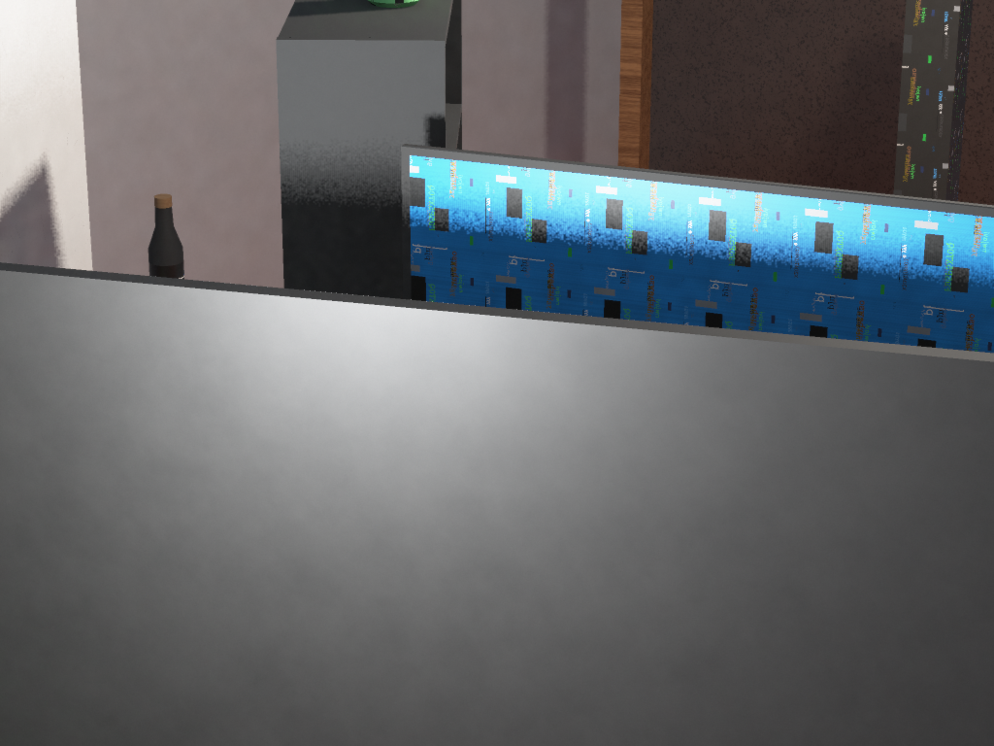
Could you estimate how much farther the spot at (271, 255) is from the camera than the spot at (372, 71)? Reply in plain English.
That's about 3.54 meters.
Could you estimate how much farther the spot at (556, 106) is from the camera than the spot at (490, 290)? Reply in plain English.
That's about 4.32 meters.
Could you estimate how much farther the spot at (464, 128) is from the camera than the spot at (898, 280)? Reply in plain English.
That's about 4.20 meters.
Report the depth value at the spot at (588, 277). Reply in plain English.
About 2.23 meters.
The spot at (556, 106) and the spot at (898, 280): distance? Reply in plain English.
Best guess: 4.53 meters.
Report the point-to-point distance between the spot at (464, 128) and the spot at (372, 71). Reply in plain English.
I'd say 4.01 meters.
